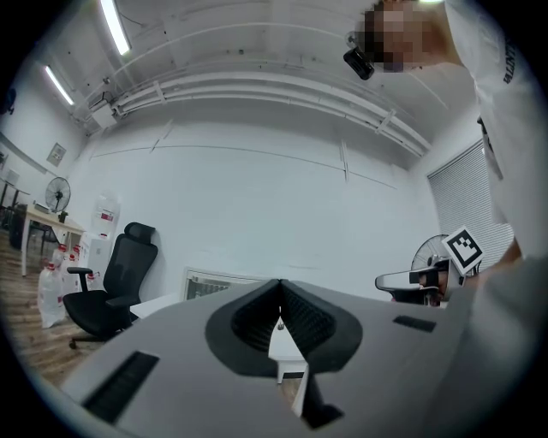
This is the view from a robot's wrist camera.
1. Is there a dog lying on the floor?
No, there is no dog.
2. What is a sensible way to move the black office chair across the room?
Hold it by the backrest and roll it slowly on its casters.
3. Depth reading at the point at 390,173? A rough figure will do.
5 feet
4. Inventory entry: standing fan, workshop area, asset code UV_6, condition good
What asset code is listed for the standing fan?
UV_6
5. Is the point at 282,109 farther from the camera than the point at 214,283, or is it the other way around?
the point at 282,109
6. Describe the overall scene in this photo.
A fisheye view shows a bright indoor workspace with white walls, exposed ceiling pipes and strip lights. On the left are a black office chair, large plastic bottles, a wooden table and a fan, while a person in a white top stands on the right next to a device with a black-and-white square marker. Dark gripper jaws are visible at the bottom centre.
